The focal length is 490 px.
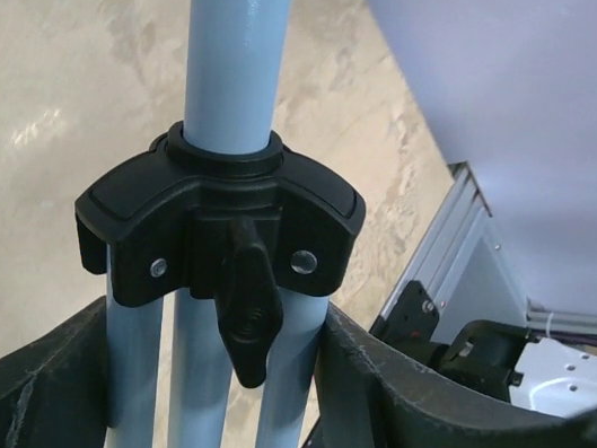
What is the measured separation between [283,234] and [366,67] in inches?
19.50

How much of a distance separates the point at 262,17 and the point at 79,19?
30.6cm

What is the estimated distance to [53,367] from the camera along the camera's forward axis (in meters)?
0.083

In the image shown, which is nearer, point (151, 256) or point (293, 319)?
point (151, 256)

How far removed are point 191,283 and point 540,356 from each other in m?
0.429

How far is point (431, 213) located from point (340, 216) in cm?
56.0

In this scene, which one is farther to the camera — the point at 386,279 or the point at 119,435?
the point at 386,279

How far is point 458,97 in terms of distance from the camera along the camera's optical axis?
0.626m

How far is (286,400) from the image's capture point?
125mm

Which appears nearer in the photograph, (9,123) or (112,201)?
(112,201)

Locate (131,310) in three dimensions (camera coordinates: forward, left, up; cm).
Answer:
(10.0, 3.6, -1.9)

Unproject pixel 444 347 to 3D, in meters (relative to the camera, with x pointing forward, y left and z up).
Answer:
(0.513, -0.146, -0.125)

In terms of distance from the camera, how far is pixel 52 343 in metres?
0.094

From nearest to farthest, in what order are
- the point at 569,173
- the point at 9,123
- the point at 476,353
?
the point at 9,123 → the point at 476,353 → the point at 569,173

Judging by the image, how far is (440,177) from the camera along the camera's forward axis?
66.1 centimetres

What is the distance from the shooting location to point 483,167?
0.683 metres

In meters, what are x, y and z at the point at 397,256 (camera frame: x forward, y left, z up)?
(0.587, -0.114, -0.038)

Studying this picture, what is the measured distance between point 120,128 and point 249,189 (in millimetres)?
288

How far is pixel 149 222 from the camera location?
89mm

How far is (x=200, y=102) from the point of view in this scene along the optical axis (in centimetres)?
9.4

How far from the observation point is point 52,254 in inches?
12.24

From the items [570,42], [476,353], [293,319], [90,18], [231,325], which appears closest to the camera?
[231,325]

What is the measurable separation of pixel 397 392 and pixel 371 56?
1.771 ft
